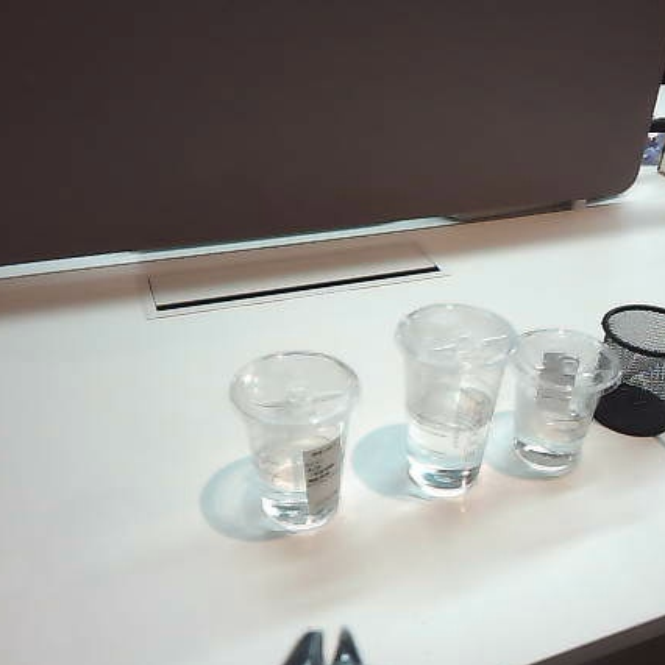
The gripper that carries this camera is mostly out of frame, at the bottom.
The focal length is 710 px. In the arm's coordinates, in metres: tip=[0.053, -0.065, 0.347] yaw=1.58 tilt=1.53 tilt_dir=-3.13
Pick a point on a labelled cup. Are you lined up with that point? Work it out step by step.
Labelled cup: pixel (295, 397)
Where the gripper would land if it went straight down: below the image
Gap right in the image: about -0.068 m
Gap up in the image: about 0.372 m
Image right, in the arm's axes = (cos(yaw), sin(yaw)) = (cos(1.58), sin(1.58)) = (-0.009, 1.000)
Image up, in the arm's axes = (-sin(yaw), cos(yaw)) = (-1.000, -0.009)
Move = gap right * image right + gap up * image up = -0.068 * (-0.009, 1.000) + 0.372 * (-1.000, -0.009) = (-0.371, -0.071) m
Target = tip + move = (0.053, -0.065) + (-0.371, -0.071) = (-0.318, -0.136) m
Length of the move = sqrt((-0.371)^2 + (-0.071)^2) = 0.378 m
Lined up (within 0.02 m)? 0.378 >= 0.02, so no
